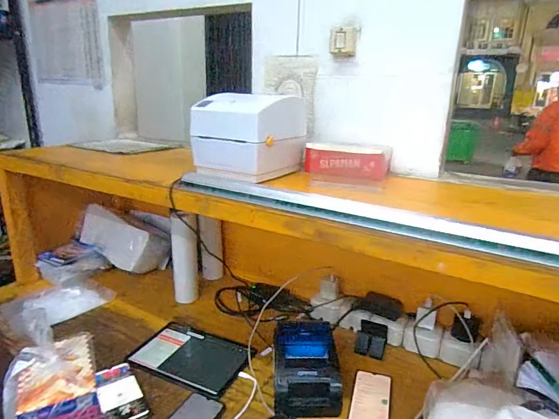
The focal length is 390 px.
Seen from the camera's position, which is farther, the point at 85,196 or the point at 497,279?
the point at 85,196

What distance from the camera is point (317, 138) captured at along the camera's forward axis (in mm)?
994

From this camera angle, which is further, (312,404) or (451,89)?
(451,89)

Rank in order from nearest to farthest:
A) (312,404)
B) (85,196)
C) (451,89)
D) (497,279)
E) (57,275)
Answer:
1. (497,279)
2. (312,404)
3. (451,89)
4. (57,275)
5. (85,196)

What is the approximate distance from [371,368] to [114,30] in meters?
1.278

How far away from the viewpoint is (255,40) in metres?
0.995

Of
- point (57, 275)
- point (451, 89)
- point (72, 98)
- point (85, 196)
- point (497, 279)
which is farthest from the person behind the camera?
point (72, 98)

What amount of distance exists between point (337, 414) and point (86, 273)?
82.3 cm

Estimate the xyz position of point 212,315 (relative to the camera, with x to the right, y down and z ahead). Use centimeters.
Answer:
(-17.3, 27.6, 100.7)

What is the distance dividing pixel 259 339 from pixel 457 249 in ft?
1.904

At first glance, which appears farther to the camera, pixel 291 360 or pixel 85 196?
pixel 85 196

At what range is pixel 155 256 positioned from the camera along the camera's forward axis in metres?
1.197

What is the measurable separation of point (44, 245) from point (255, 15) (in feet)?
2.980

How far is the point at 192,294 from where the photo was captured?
1.056 meters

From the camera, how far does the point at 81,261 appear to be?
3.786 feet

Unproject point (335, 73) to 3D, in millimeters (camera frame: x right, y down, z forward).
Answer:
(136, -330, 936)

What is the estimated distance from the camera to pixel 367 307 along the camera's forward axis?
935 mm

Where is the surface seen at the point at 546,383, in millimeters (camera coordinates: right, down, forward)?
(389, 253, 559)

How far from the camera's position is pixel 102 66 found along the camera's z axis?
131.4 centimetres

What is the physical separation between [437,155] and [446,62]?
0.196 meters

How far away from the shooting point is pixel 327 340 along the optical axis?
77.0 cm

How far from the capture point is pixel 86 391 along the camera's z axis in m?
0.618

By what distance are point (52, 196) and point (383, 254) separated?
1.044 metres
